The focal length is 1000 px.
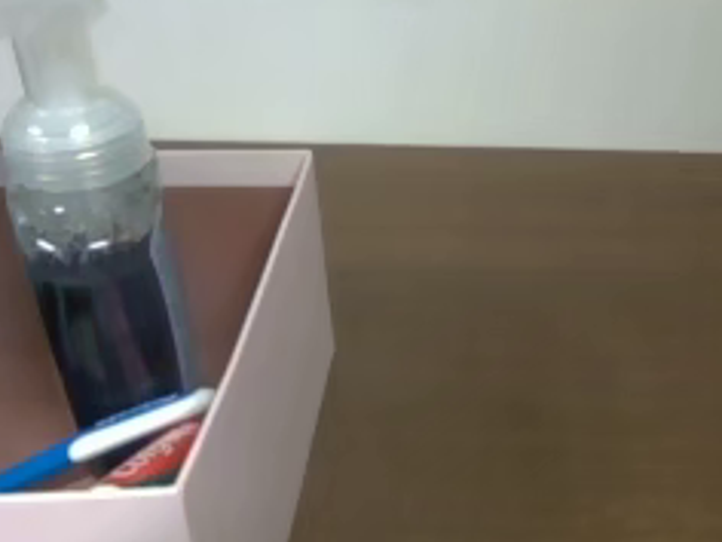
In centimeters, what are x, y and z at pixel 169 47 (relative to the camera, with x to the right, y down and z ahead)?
(-11.2, -13.7, 64.3)

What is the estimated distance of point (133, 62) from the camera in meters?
0.653

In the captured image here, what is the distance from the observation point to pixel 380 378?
1.391 ft

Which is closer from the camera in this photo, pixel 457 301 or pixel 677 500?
pixel 677 500

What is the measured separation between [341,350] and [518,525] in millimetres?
133

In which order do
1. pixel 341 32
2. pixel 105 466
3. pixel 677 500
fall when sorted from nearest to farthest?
pixel 677 500 < pixel 105 466 < pixel 341 32

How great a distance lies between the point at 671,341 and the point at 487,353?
0.271 feet

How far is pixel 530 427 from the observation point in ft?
1.263

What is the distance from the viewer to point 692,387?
39.7cm

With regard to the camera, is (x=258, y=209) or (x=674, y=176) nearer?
(x=258, y=209)

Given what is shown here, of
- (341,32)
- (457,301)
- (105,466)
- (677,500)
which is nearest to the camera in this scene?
(677,500)

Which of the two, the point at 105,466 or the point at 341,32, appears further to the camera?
the point at 341,32

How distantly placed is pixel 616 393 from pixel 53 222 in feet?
0.715

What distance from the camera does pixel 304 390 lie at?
1.241 ft

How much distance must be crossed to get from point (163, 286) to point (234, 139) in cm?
32.5

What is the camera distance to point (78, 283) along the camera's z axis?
13.38 inches

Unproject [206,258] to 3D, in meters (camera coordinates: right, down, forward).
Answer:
(-0.059, -0.005, 0.425)

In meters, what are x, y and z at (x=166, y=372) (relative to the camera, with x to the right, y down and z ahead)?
(-0.064, 0.035, 0.366)

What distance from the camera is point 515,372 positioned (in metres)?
0.419

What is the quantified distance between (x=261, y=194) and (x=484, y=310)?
121 millimetres

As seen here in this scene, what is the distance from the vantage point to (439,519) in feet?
1.145

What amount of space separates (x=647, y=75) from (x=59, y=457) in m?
0.404

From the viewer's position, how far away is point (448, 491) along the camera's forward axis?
14.15 inches
